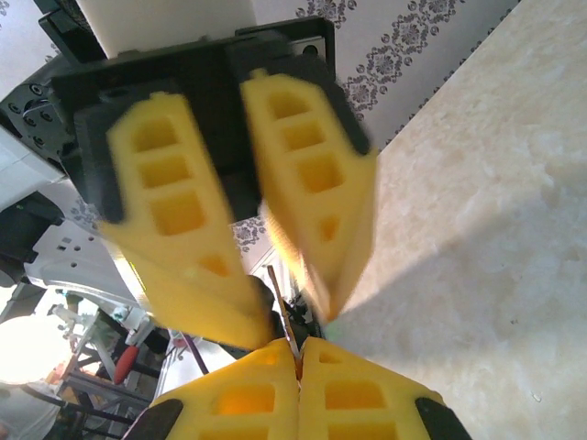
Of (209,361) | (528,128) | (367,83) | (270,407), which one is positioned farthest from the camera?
(209,361)

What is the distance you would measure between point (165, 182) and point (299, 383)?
5.5 cm

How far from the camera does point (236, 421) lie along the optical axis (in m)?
0.058

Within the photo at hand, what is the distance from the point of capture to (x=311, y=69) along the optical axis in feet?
0.333

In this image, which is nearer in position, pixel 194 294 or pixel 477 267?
pixel 194 294

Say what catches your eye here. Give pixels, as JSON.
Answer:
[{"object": "key", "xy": [284, 311]}]

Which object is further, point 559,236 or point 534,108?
point 534,108

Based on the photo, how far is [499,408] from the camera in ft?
0.852

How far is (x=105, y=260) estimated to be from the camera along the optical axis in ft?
1.280

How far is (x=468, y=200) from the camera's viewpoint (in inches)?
15.42

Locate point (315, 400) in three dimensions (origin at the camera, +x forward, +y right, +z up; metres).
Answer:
(0.064, 0.004, -0.031)

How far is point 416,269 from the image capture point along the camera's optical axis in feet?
1.314

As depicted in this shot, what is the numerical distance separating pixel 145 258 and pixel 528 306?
0.305 metres

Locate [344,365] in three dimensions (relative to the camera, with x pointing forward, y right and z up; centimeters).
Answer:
(7.7, 1.1, -3.0)

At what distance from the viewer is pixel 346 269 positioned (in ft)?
0.253

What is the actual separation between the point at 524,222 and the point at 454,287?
0.085 m

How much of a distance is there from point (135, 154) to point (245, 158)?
0.182 ft

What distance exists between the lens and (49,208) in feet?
1.275
